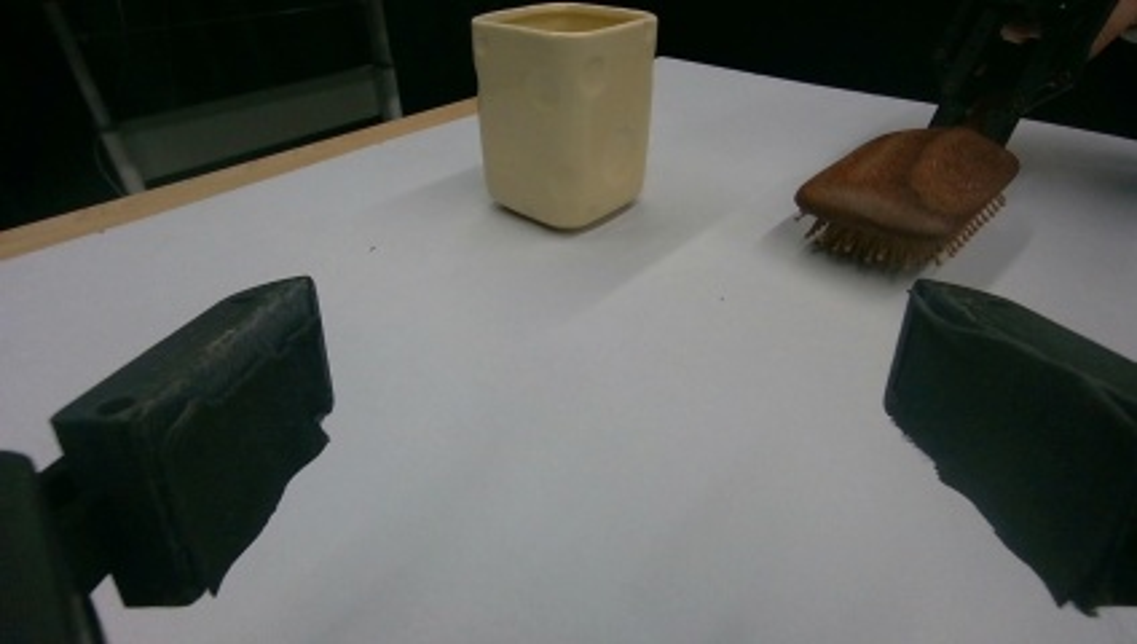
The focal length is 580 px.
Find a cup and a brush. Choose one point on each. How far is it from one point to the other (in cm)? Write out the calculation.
Cup: pixel (564, 111), depth ≈ 29.8 cm
Brush: pixel (915, 189), depth ≈ 30.4 cm
Offset across the image ≈ 18.8 cm
Depth offset = 30.4 − 29.8 = 0.6 cm
Total distance = √(offset across the image² + depth offset²) = √(18.8² + 0.6²) = 18.8 cm
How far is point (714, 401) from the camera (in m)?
0.24
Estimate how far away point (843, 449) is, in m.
0.21
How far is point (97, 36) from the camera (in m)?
1.32
